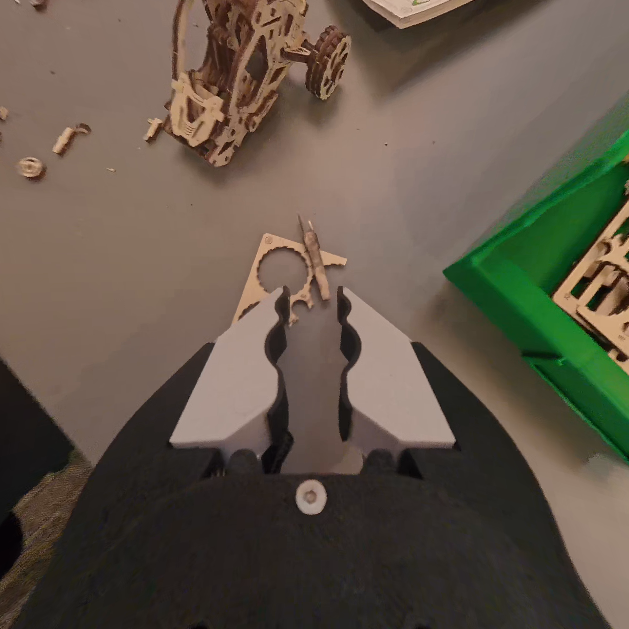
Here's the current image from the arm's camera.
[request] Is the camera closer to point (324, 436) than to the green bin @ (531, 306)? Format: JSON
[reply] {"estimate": false}
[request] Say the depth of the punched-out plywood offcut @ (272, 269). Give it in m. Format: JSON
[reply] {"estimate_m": 0.168}
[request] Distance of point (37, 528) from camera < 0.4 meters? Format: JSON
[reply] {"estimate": false}
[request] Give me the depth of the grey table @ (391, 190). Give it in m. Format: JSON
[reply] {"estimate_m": 0.173}
